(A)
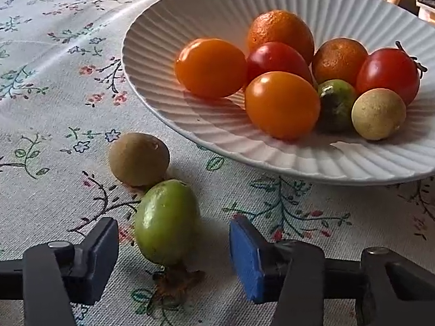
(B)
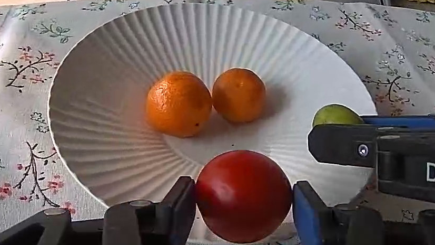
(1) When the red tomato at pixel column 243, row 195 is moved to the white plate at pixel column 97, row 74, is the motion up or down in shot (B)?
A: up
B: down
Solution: A
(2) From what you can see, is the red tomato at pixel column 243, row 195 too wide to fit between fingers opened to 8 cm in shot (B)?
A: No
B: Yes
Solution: A
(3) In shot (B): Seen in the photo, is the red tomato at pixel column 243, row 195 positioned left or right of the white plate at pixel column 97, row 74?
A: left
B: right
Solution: B
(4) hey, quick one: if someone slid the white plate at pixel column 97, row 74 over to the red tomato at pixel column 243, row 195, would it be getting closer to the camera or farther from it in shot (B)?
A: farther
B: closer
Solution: B
